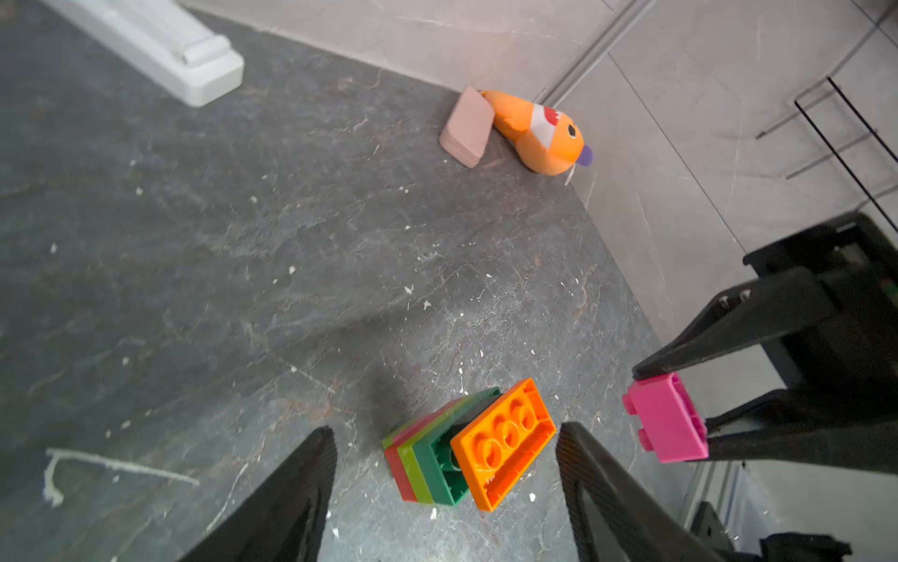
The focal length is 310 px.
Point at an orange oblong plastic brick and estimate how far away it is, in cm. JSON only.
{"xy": [506, 436], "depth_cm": 16.8}
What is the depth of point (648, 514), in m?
0.061
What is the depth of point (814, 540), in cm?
31.7
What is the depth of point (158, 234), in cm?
22.5
